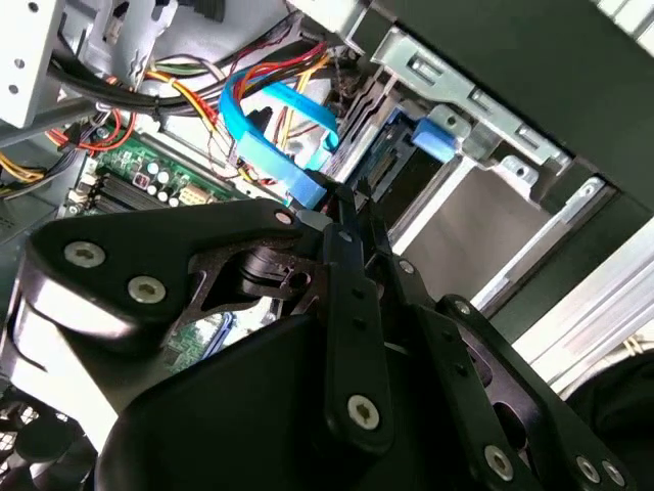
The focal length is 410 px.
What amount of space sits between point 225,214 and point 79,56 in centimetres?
26.4

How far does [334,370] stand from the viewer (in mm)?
69

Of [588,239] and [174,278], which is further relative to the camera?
[588,239]

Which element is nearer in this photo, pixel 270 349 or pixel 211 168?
pixel 270 349

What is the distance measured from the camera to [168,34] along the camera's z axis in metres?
0.281

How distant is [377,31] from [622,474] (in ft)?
0.439

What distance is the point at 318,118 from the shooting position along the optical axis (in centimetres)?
20.3

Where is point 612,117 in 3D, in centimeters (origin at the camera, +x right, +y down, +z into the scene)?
(9.8, -4.3, 13.7)

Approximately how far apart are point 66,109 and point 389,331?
24.8 cm

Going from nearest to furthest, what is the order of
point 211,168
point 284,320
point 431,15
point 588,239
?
point 284,320
point 431,15
point 588,239
point 211,168

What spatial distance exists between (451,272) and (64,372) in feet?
0.748

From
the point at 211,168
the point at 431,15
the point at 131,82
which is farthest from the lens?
the point at 211,168

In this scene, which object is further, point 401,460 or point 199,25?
point 199,25

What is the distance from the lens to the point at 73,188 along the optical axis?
1.007 ft

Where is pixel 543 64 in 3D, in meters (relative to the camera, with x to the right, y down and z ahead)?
(0.071, -0.058, 0.130)

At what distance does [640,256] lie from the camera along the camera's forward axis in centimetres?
36.2

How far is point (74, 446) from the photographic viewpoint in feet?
1.073

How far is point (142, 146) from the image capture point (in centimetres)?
30.7

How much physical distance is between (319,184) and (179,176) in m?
0.201

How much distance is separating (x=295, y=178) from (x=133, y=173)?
0.217 m

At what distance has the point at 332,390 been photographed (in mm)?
66

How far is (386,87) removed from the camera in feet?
0.631

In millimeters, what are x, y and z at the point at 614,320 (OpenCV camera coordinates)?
(285, 76, 394)
